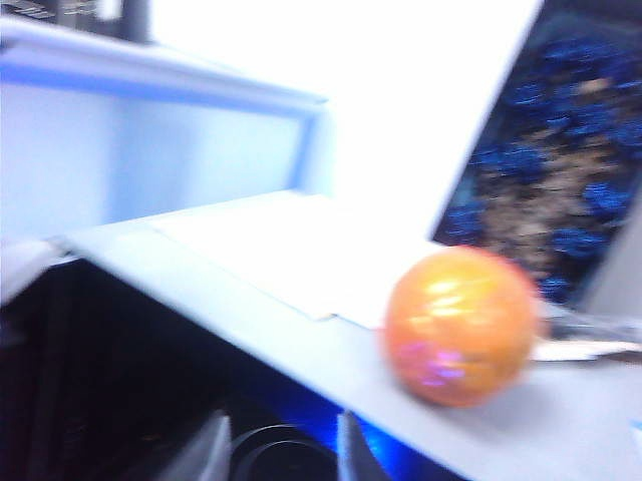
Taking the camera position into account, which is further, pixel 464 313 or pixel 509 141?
pixel 509 141

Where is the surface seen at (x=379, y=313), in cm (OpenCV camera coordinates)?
(3.5, 4.9, 30.0)

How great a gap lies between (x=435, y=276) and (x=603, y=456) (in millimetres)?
128

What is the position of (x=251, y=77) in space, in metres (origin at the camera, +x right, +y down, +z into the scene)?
(-0.103, -0.220, 0.622)

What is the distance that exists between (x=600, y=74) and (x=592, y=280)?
0.867 ft

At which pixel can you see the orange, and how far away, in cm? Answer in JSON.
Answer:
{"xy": [460, 323], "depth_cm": 19.4}

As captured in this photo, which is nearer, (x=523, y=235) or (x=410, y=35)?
(x=523, y=235)

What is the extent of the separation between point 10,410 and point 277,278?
0.175 meters

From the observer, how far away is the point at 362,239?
1.397 feet

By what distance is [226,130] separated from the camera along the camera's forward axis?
62.9 centimetres

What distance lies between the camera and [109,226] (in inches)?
12.03

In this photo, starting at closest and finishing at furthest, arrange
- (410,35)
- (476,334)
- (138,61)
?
(476,334) < (138,61) < (410,35)

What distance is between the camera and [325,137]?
84.0 centimetres

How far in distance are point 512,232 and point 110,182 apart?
49.4cm

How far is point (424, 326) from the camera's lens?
20.0 cm

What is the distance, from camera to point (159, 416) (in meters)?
0.422

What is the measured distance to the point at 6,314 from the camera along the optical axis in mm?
240

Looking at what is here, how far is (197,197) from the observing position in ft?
2.107
